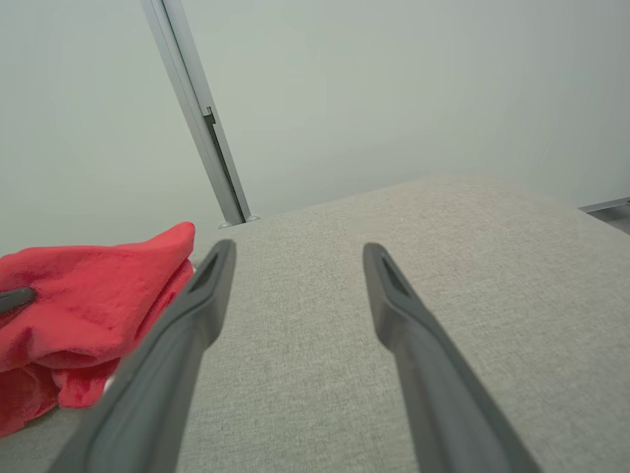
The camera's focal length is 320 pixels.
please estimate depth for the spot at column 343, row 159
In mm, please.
~708 millimeters
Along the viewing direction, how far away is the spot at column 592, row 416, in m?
~0.166 meters
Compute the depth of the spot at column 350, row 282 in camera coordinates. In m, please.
~0.289 meters
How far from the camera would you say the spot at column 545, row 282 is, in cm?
~24.9 centimeters
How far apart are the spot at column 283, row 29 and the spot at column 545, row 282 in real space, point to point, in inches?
~23.0 inches
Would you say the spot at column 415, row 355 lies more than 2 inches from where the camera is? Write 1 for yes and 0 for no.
1
